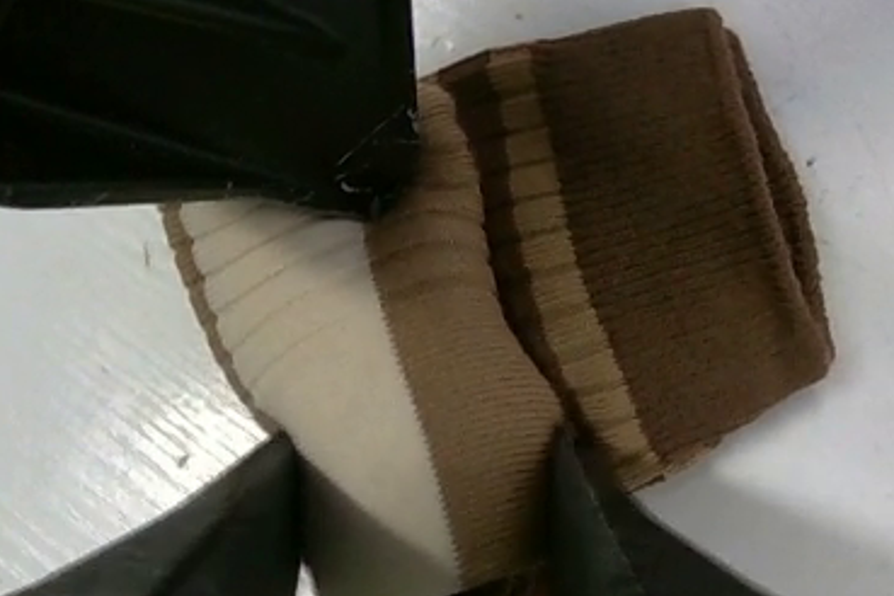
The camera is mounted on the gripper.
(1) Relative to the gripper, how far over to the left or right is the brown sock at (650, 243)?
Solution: 3.5 centimetres to the right
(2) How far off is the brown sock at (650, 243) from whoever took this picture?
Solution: 14.9 centimetres
